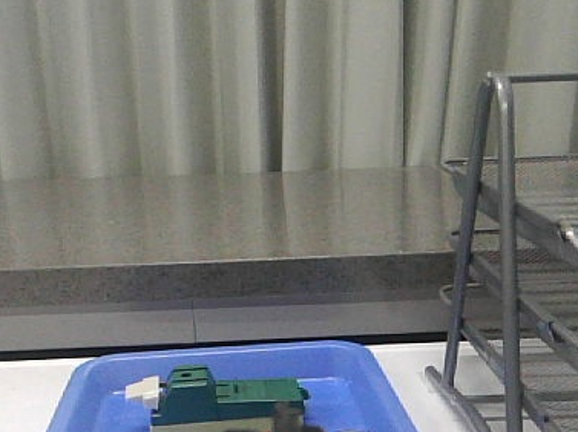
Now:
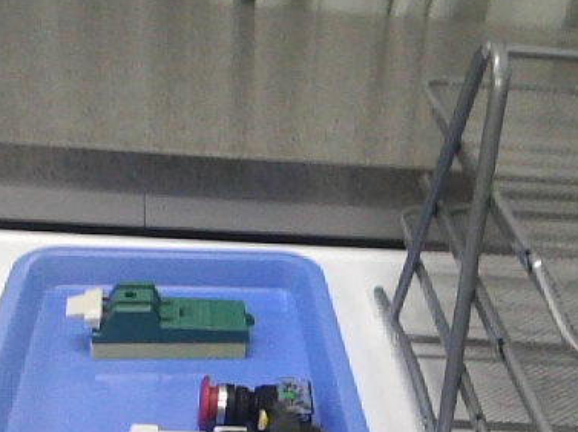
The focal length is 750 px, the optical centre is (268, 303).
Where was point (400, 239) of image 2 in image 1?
[445, 330]
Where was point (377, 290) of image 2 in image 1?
[428, 369]
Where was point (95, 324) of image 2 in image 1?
[154, 404]
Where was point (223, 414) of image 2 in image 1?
out of view
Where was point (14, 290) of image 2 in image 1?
[75, 388]
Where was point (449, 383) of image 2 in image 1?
[513, 402]
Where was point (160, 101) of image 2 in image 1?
[202, 233]
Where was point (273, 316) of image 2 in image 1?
[328, 396]
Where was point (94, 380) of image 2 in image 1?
out of view
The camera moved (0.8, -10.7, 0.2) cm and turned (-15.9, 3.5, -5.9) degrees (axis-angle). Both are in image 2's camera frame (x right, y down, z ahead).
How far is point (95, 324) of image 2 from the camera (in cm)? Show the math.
In image 1: (154, 404)
Lens distortion: small
Corrected for the turn = (154, 404) rotated by (15.9, -3.5, 5.9) degrees = (107, 180)
Disparity in y = 180 - 324 = -144 px
Pixels from centre = 180 - 303 = -123 px
Depth = (focal length × move down - pixels from centre × move ahead) / disparity = (750 × (-10.7) - (-123) × 0.2) / (-144) = (-8025 - (-24.6)) / (-144) = -8000.4 / (-144) = 55.6 cm
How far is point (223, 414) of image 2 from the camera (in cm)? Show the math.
In image 1: out of view, so can't triangulate
Depth by eye ≈ 50.1 cm
